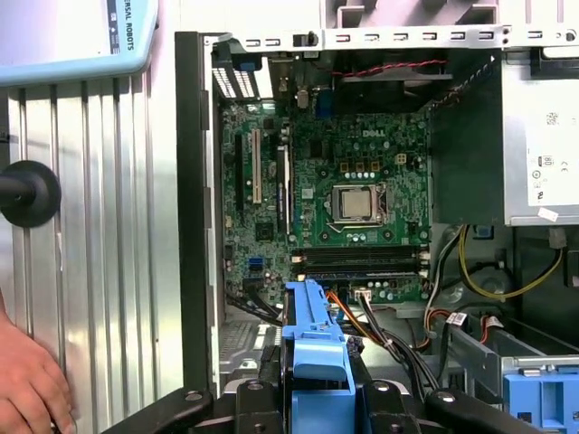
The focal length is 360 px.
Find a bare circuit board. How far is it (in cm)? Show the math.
Pixel: (327, 194)
Endpoints: (326, 118), (326, 286)
Size in the image = 286 - 118 = 168 px
Real size ≈ 19.7 cm
Distance from the camera = focal length × real size / size in the image = 360 × 19.7 / 168 = 42.2 cm
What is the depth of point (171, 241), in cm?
44.4
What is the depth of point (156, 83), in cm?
44.3
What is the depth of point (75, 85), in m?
0.444
